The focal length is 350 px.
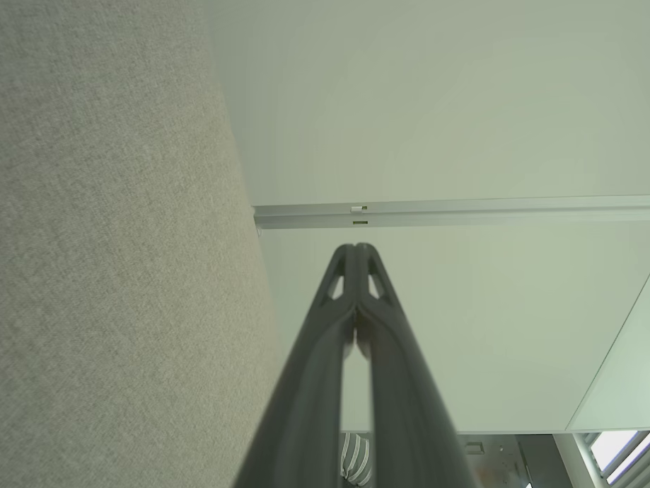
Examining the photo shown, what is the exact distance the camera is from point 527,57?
50.1cm

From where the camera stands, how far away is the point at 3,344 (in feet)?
0.43

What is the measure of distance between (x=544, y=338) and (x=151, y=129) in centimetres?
100.0

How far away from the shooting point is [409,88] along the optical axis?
22.04 inches

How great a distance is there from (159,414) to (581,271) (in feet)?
2.80

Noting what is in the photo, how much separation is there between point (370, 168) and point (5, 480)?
615mm

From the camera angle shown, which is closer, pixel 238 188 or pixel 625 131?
pixel 238 188

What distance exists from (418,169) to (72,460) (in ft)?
2.01

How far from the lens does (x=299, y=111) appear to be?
0.62 metres

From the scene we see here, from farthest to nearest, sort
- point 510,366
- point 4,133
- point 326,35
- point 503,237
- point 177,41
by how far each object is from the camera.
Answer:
point 510,366 > point 503,237 > point 326,35 > point 177,41 > point 4,133

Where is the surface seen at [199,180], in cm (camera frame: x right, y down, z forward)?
(-10.0, -5.1, 28.1)

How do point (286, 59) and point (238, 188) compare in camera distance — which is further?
point (286, 59)

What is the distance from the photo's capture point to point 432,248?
751 mm

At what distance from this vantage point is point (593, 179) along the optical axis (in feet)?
1.96

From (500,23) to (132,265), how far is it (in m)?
0.58

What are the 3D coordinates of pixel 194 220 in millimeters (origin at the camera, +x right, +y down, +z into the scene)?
(-100, -18, 271)

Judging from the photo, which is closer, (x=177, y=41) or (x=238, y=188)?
(x=177, y=41)

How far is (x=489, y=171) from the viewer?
618mm

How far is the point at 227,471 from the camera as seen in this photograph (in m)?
0.32

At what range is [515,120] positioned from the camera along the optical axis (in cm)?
55.8

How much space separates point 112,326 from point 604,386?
50.16 inches

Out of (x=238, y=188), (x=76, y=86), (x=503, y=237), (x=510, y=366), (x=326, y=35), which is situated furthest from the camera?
(x=510, y=366)

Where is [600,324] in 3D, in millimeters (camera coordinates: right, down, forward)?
(697, 203, 820)
